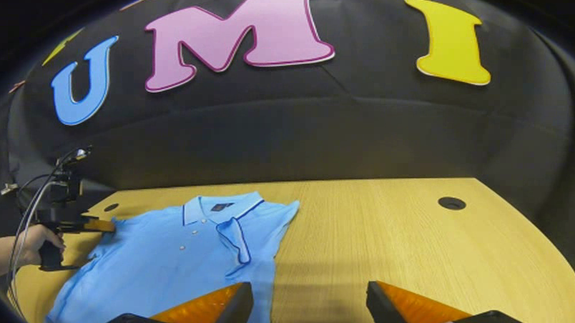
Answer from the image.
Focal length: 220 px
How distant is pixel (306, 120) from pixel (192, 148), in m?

Close to 0.289 m.

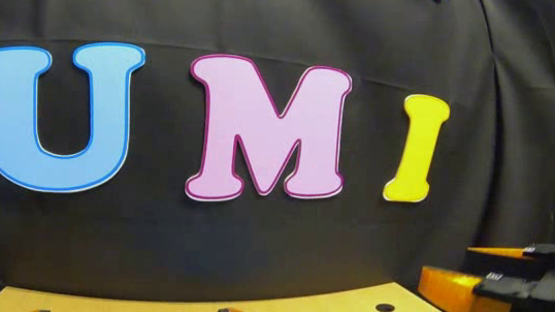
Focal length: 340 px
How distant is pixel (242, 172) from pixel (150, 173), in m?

Close to 0.183 m.

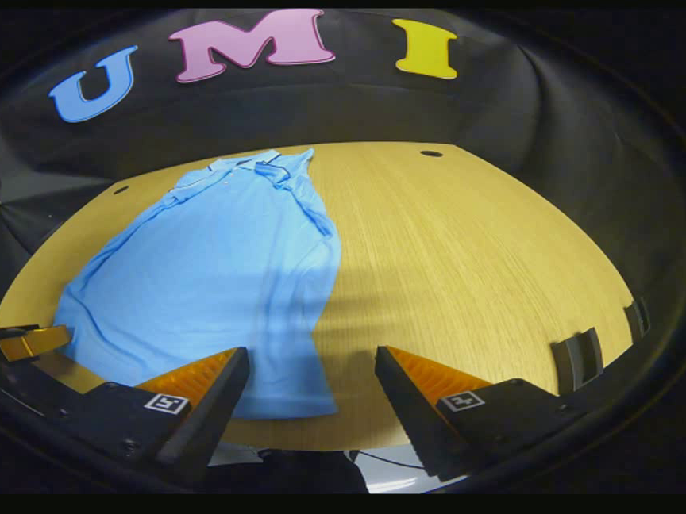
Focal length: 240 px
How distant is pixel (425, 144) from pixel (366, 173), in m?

Close to 0.369 m.

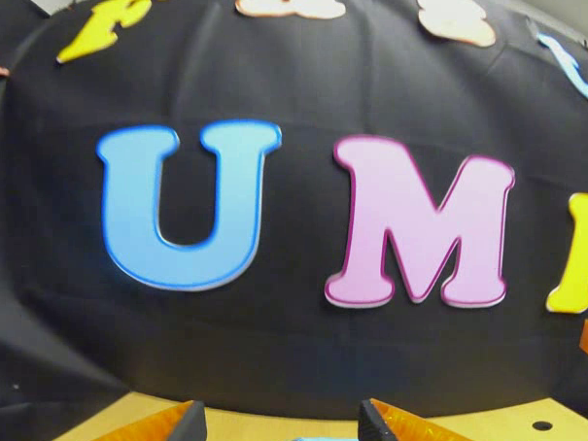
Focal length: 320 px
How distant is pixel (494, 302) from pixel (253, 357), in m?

Close to 0.460 m.

